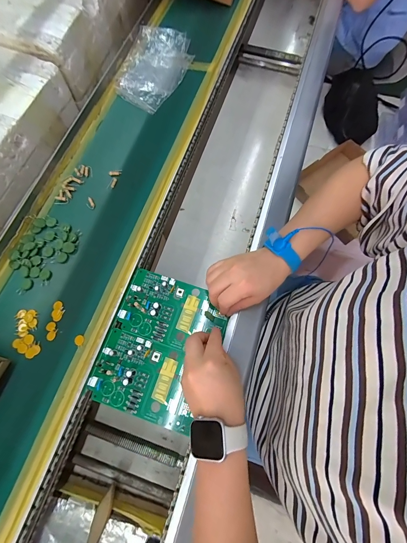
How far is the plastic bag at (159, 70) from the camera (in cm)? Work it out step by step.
Opposite edges: (174, 29), (135, 106)
Physical size ≈ 17.7 cm
Apparent size = sqrt((174 - 135)^2 + (106 - 29)^2) = 86 px
Focal length ≈ 250 px
Distance = focal length * physical size / apparent size = 250 * 17.7 / 86 = 51.5 cm
